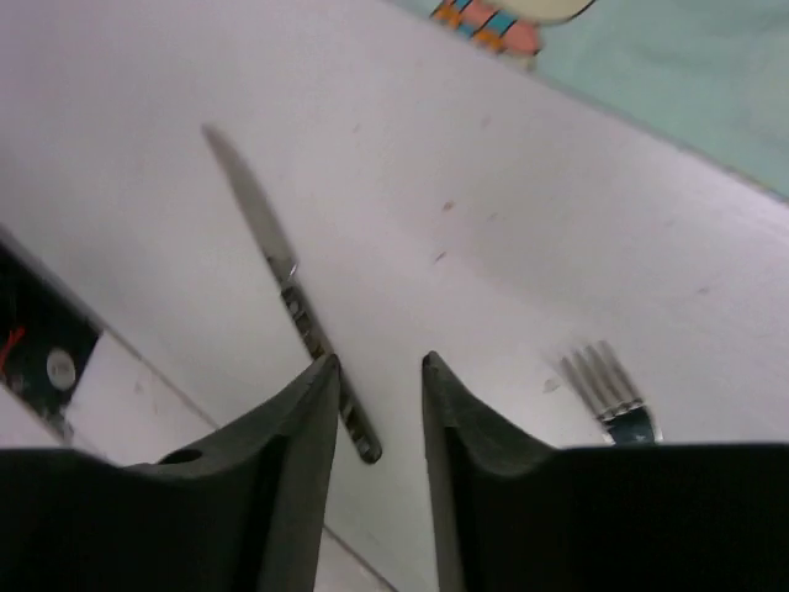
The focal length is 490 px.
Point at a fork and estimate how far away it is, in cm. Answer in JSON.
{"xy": [593, 370], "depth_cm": 23.8}
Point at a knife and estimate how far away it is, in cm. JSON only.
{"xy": [248, 191], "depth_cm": 29.4}
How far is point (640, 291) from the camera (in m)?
0.228
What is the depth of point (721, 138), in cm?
21.1
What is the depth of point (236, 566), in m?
0.059
